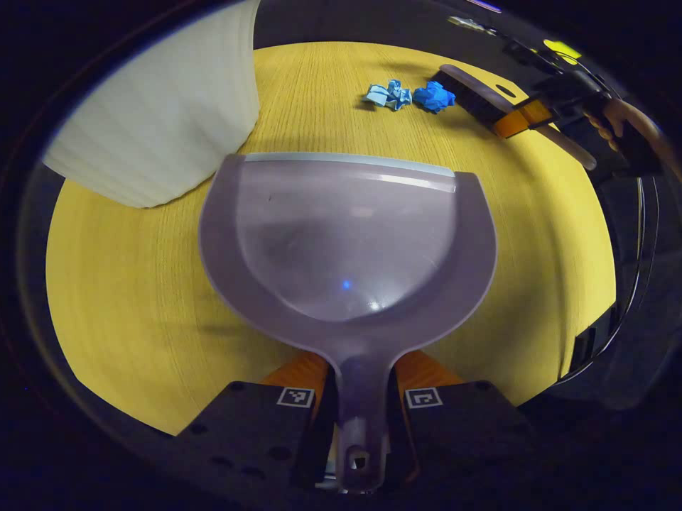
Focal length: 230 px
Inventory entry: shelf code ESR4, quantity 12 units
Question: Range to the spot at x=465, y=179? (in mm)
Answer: 159 mm

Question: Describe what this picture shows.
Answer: A gripper holds a grayish-purple dustpan over a light wooden table, with crumpled blue pieces, a brush held by another gripper and a white container nearby.

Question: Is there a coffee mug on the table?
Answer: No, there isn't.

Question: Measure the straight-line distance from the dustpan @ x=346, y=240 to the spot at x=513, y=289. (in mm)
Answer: 169 mm

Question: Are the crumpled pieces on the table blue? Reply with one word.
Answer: Yes

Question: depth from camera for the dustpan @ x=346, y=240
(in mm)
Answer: 159 mm

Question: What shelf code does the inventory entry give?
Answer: The shelf code is ESR4.

